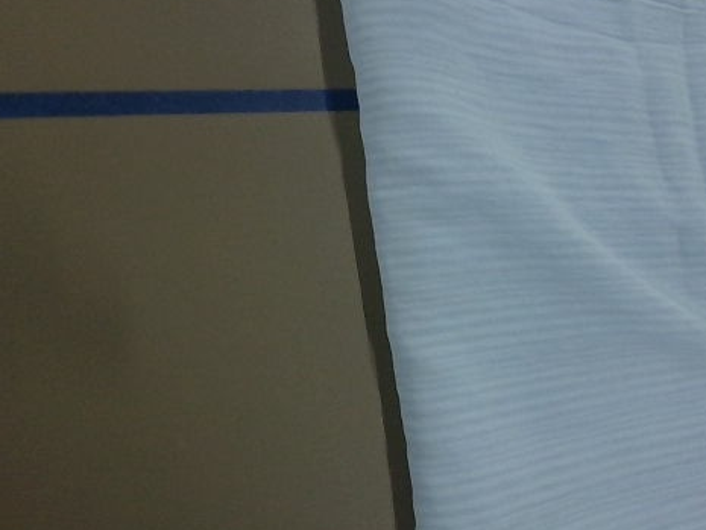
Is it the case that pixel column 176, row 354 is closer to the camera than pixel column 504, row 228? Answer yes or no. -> yes
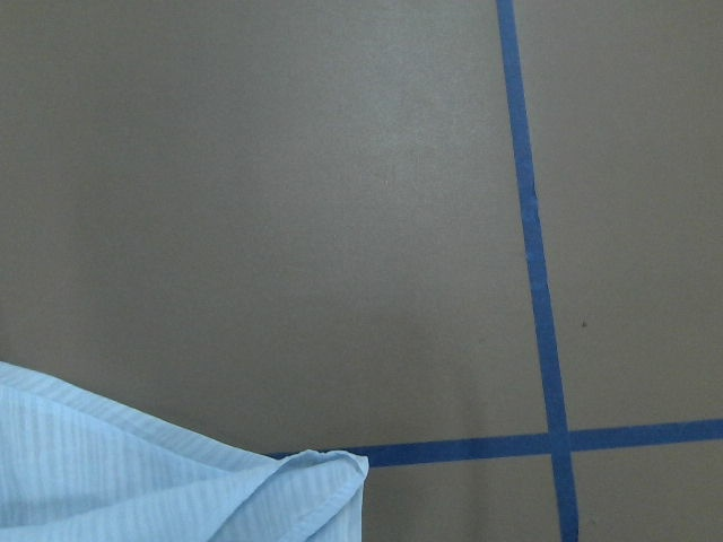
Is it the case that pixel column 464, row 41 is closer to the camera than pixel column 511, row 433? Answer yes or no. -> no
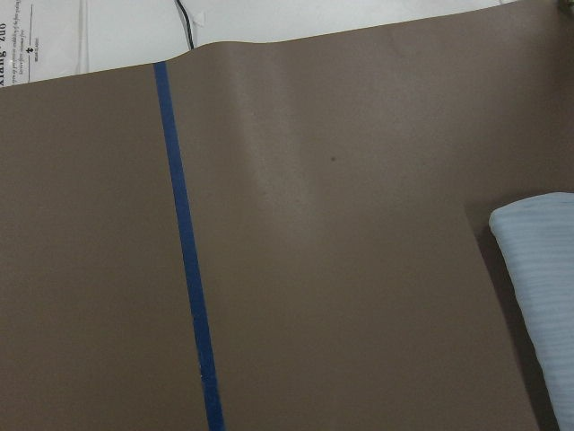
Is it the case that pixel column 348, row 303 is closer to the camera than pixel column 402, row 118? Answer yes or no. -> yes
